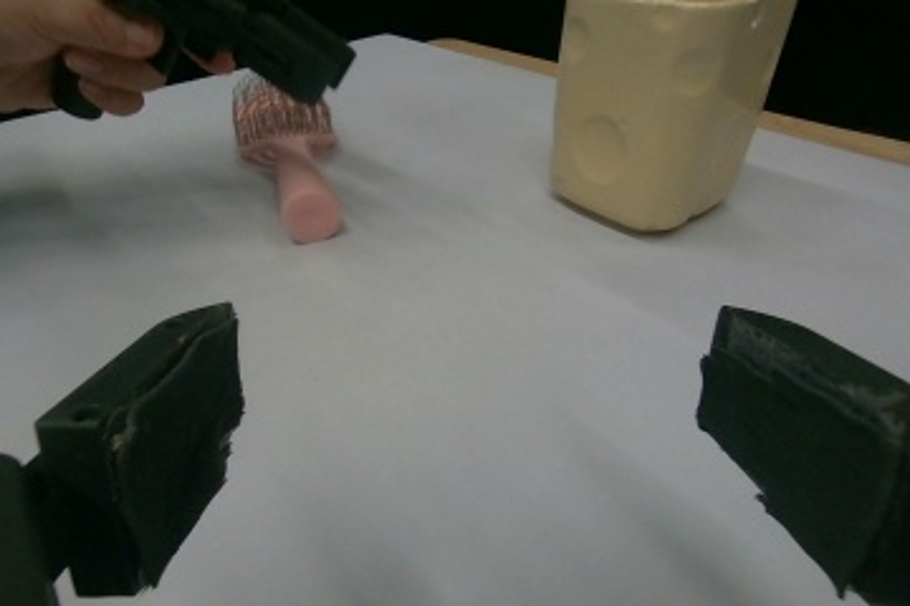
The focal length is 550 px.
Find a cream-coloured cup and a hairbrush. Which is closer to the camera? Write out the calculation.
Cream-coloured cup: pixel (668, 61), depth ≈ 22.9 cm
Hairbrush: pixel (286, 137), depth ≈ 36.4 cm
Depths: 22.9 < 36.4
Closer to the camera: cream-coloured cup
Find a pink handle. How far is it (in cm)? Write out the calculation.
Position in the image: (312, 213)
Opposite edges: (280, 192), (327, 185)
Size in pixels = √((327 − 280)² + (192 − 185)²) = 48 px
True size ≈ 2.6 cm
Distance from the camera = focal length × true size / size in pixels = 550 × 2.6 / 48 = 29.8 cm
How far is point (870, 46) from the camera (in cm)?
132.6
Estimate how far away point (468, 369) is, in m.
0.217
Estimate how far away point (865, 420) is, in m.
0.063
